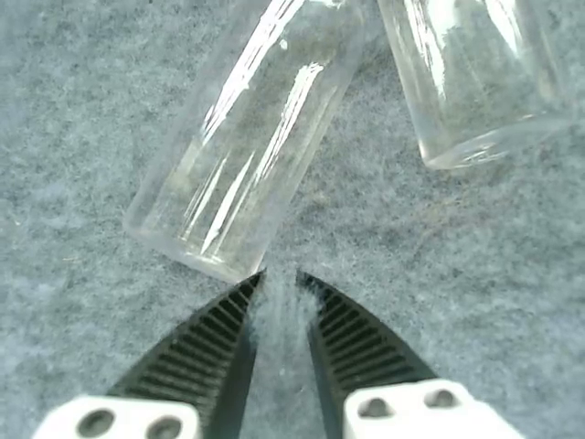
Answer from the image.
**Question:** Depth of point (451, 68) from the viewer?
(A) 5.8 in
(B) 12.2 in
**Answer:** (A)

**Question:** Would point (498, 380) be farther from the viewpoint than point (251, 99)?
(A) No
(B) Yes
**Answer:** (A)

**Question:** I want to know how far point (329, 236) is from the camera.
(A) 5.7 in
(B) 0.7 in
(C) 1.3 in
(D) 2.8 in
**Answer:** (A)

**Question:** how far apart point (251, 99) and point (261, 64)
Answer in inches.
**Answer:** 0.6 in

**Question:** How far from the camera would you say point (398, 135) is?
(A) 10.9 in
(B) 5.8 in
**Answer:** (B)

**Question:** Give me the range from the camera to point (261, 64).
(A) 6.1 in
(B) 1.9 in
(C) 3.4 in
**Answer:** (A)

